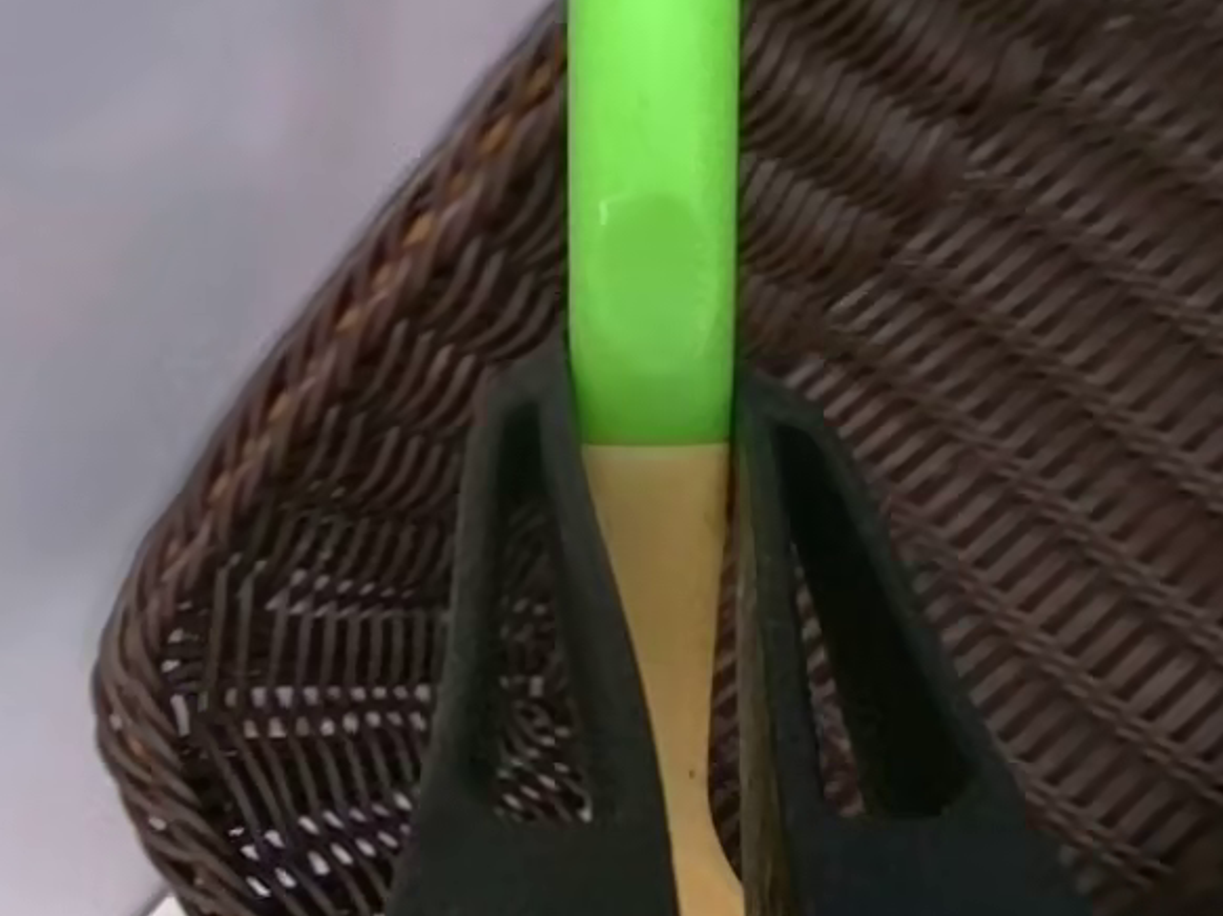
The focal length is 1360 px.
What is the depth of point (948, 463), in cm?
27.3
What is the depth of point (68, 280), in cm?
20.4
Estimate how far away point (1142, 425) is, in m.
0.255
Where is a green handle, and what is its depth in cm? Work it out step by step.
Location: (671, 230)
Endpoints: (570, 66), (738, 66)
Size in pixels = 738 − 570 = 168 px
True size ≈ 1.4 cm
Distance from the camera = focal length × true size ÷ size in pixels = 1360 × 1.4 ÷ 168 = 11.3 cm
